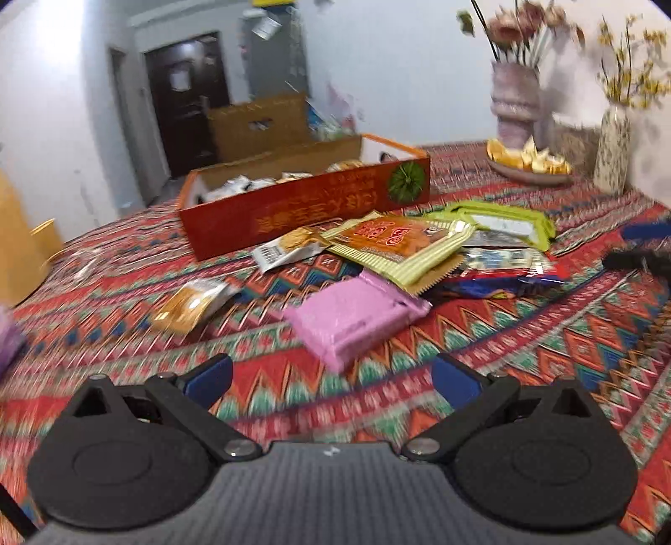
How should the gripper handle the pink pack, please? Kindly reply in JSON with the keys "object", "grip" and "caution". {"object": "pink pack", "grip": "close gently across the sides of the pack", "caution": "avoid squeezing hard, as the soft wrapper could tear or its contents could be crushed"}
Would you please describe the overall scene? A table covered with a colourful zigzag-patterned cloth holds several wrapped packets and an open red-orange box with more packets inside. Vases of flowers and a small dish stand towards the back right, near a pale wall. A dark door is visible in the background, and the black gripper is in the foreground.
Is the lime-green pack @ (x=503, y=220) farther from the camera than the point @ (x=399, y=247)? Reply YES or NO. YES
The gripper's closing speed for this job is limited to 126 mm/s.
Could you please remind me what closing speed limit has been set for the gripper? The gripper's closing speed is limited to 126 mm/s.
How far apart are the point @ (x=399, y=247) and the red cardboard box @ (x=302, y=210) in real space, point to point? My estimate is 15.1 centimetres.
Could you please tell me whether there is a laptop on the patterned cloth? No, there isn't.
